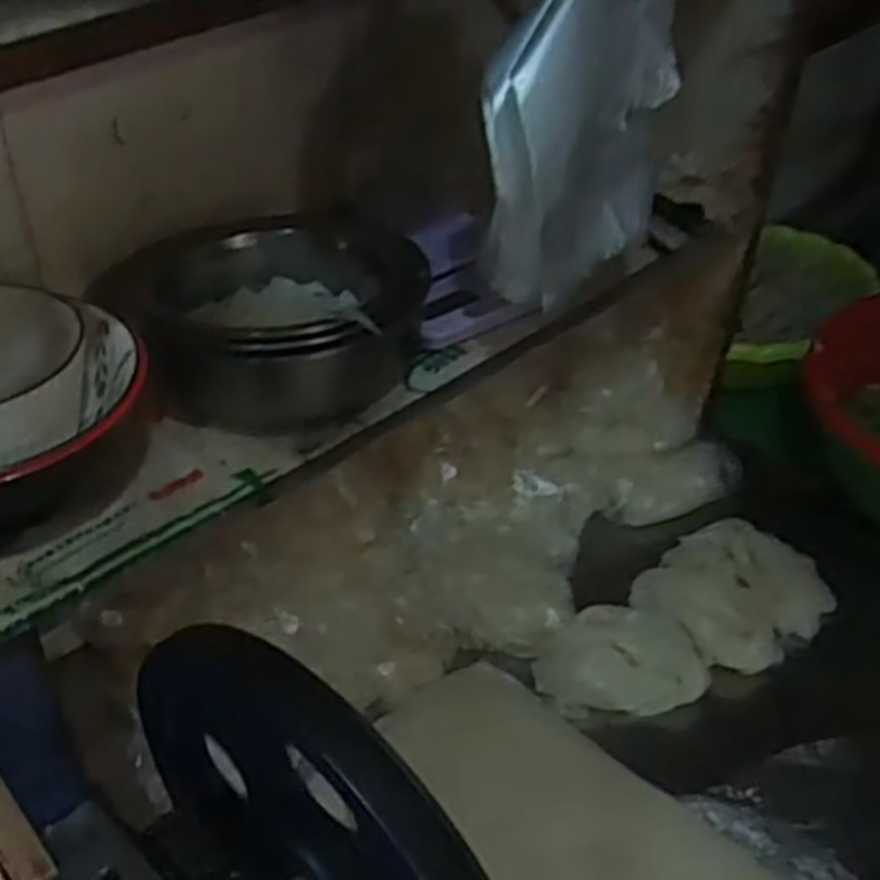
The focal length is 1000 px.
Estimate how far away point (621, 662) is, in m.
0.820
